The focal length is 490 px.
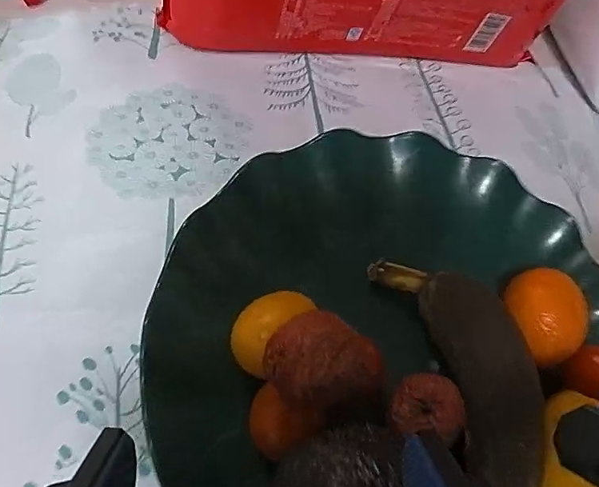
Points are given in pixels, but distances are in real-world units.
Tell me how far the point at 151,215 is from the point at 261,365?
97 mm

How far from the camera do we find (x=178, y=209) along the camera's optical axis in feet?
0.76

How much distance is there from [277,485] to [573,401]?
0.414 feet

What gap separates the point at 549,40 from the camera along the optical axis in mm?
417

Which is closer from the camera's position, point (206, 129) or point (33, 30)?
point (206, 129)

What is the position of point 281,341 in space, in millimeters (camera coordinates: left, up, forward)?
(5, -30, 151)

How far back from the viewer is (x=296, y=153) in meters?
0.23

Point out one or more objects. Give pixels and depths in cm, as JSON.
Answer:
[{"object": "blackened banana", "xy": [491, 363], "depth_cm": 17.7}, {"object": "dark green scalloped plate", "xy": [346, 188], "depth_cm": 23.7}]

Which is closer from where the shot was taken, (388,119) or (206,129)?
(206,129)

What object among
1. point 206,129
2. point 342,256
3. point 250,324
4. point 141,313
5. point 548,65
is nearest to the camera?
point 250,324

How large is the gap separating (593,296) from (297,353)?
0.587 ft

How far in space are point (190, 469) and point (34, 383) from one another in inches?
3.09

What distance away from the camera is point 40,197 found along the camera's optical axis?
8.69 inches

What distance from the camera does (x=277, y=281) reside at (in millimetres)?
211

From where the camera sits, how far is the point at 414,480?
0.10 m

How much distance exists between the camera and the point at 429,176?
24.9 centimetres

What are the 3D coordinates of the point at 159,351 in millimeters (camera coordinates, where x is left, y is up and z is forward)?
(50, -38, 167)

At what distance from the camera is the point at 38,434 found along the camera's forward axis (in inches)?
6.45
